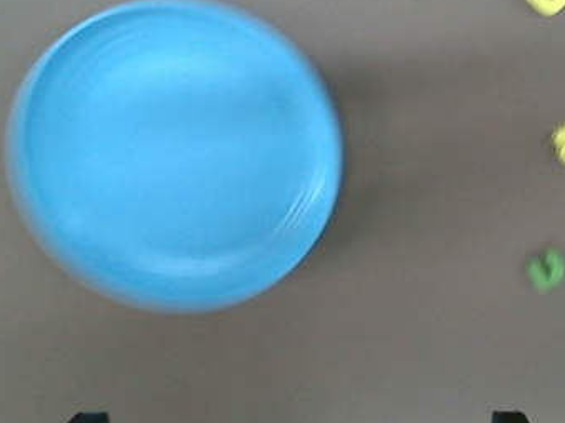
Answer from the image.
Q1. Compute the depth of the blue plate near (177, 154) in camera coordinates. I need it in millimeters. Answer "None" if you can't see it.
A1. 424

